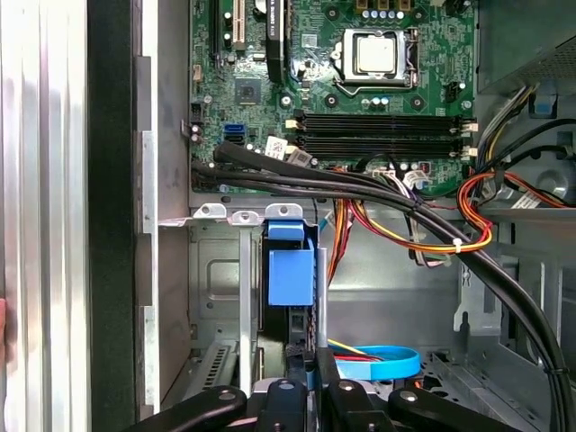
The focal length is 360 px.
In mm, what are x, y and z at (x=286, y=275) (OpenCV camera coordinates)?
(-1, 26, 165)

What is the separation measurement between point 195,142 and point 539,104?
309mm

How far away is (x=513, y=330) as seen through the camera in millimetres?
322

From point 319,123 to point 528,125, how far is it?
0.631 ft

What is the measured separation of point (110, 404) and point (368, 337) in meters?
0.235

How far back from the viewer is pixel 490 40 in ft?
0.975

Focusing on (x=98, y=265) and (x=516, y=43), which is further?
(x=516, y=43)

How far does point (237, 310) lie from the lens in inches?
12.56

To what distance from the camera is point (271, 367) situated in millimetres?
169

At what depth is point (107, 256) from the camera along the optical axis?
147 millimetres

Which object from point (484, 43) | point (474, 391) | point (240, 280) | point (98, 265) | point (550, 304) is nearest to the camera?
point (98, 265)

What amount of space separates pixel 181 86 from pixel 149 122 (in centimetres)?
14.6

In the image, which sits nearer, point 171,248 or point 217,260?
point 171,248

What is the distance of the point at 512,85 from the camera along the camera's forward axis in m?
0.295

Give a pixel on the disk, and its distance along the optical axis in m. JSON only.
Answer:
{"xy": [290, 274], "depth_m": 0.165}

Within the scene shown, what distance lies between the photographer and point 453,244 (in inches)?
8.91

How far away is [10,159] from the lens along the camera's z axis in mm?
312

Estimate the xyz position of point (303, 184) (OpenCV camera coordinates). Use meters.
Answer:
(0.010, -0.023, 0.233)
